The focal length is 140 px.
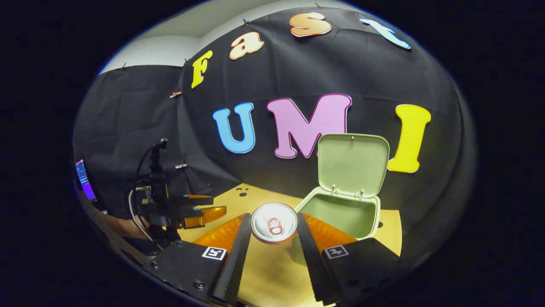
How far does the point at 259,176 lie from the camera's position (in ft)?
2.625

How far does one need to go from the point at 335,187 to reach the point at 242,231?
1.131 ft

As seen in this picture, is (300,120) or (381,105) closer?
(381,105)

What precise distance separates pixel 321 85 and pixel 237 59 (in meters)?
0.454

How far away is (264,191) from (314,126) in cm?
57.7

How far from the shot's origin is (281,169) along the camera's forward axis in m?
0.686

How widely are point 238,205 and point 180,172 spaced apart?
52.5 centimetres

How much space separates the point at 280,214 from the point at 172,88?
3.679ft

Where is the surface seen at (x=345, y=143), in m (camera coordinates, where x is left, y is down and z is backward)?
(-0.184, -0.040, -0.307)

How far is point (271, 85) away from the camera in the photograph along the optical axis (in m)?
0.495

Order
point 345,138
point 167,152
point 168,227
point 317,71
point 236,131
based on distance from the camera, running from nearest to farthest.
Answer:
1. point 168,227
2. point 345,138
3. point 317,71
4. point 236,131
5. point 167,152

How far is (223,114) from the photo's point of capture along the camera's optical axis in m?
0.680

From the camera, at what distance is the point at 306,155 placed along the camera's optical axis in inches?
22.41

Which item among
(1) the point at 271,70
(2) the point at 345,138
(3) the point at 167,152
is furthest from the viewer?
(3) the point at 167,152

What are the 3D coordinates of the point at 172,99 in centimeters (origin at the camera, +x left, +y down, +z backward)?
(72.6, -47.8, -70.2)

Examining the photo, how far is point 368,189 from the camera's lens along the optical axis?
0.304 m

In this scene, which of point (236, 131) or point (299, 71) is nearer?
point (299, 71)

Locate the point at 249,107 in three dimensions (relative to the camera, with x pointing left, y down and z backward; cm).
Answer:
(10.9, -26.5, -59.4)

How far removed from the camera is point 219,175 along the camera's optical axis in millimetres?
930

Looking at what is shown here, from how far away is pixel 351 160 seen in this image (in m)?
0.312

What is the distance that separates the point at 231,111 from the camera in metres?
0.655

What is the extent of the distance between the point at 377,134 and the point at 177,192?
1.324 m

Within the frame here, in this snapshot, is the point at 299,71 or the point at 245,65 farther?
the point at 245,65
